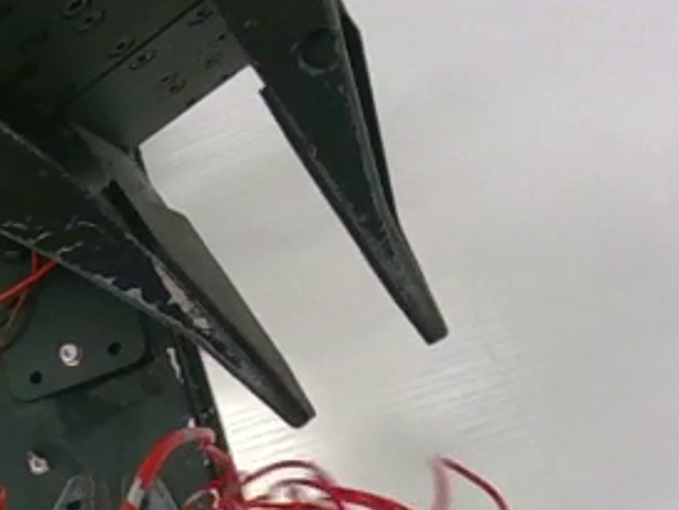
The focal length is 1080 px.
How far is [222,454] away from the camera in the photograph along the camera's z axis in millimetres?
467

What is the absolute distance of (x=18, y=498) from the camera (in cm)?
46.8

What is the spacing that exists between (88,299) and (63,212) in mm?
304

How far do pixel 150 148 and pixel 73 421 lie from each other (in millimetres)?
140

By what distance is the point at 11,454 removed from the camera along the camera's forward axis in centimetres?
47.8

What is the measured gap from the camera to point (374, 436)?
0.467m

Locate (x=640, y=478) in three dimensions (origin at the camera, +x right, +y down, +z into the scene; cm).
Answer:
(11.6, 9.0, 45.0)

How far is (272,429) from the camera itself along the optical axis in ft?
1.552

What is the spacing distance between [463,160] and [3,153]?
13.56 inches

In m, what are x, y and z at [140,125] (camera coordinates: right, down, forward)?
(-0.046, -0.030, 0.246)

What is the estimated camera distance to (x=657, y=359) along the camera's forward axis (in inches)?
18.35

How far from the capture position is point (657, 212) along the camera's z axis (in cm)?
48.8

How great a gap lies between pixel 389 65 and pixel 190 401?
0.183 m

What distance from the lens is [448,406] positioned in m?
0.468

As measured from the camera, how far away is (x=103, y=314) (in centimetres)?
49.1

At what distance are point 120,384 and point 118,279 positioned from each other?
11.13 inches

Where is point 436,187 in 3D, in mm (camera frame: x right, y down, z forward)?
(40, -29, 504)
